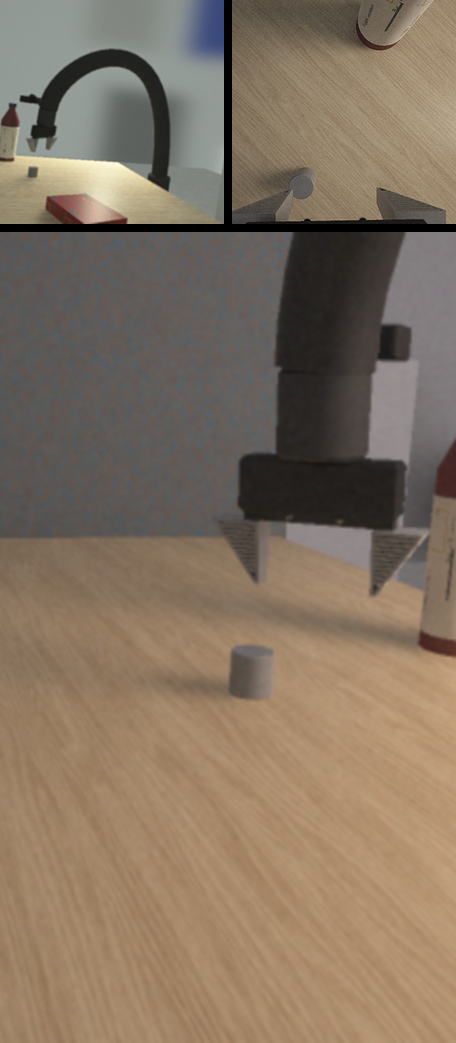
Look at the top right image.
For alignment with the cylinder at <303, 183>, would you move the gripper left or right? Left, I think.
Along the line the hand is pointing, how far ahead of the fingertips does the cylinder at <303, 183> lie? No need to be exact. The cylinder at <303, 183> is 5 cm ahead.
